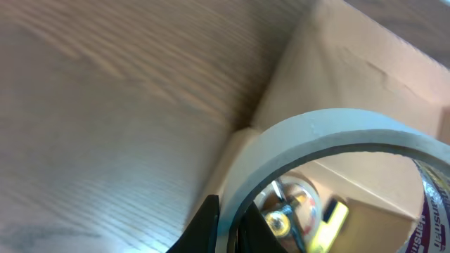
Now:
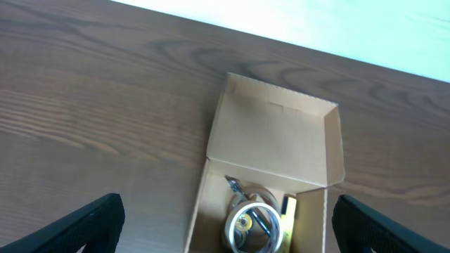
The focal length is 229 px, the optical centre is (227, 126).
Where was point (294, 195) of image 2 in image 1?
[346, 200]
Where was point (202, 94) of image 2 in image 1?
[259, 23]
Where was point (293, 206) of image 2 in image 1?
[341, 217]
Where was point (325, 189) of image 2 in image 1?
[414, 221]
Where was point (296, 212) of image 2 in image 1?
[343, 226]
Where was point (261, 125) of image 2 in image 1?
[346, 96]
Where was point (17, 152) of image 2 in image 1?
out of view
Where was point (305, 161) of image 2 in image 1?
[396, 170]
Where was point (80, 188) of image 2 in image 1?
[65, 114]
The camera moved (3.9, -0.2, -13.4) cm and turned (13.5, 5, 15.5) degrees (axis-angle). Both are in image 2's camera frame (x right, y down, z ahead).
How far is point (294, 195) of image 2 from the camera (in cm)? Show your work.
Match in image 1: (346, 200)
Lens distortion: small
Corrected for the turn = (346, 200) rotated by (-13.5, -5, -15.5) degrees = (354, 225)
Disparity in x = 354 - 294 = 60 px
Pixels from centre = 354 - 227 = 127 px
Depth = (focal length * move right - pixels from centre * move ahead) / disparity = (229 * 3.9 - 127 * (-13.4)) / 60 = (893.1 - (-1701.8)) / 60 = 2594.9 / 60 = 43.2 cm
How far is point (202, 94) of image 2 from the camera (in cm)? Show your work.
Match in image 1: (259, 23)
Lens distortion: small
Corrected for the turn = (259, 23) rotated by (-13.5, -5, -15.5) degrees = (218, 81)
Disparity in x = 218 - 202 = 16 px
Pixels from centre = 218 - 227 = -9 px
Depth = (focal length * move right - pixels from centre * move ahead) / disparity = (229 * 3.9 - (-9) * (-13.4)) / 16 = (893.1 - 120.6) / 16 = 772.5 / 16 = 48.3 cm
